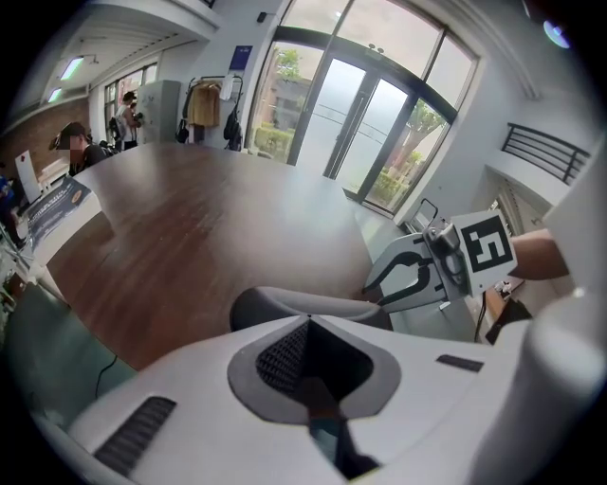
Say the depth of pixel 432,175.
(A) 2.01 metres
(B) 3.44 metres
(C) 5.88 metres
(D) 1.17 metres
(A)

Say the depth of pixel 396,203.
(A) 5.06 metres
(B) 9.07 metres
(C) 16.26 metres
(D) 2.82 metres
(D)

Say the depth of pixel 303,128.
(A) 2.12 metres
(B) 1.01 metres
(A)

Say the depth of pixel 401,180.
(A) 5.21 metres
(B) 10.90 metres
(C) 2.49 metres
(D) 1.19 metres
(C)

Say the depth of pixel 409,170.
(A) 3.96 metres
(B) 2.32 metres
(B)

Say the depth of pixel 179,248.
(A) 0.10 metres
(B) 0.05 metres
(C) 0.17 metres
(C)

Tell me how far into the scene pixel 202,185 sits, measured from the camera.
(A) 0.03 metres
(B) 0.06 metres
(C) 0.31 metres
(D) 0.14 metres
(C)

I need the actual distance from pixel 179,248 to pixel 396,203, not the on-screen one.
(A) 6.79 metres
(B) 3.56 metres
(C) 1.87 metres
(B)

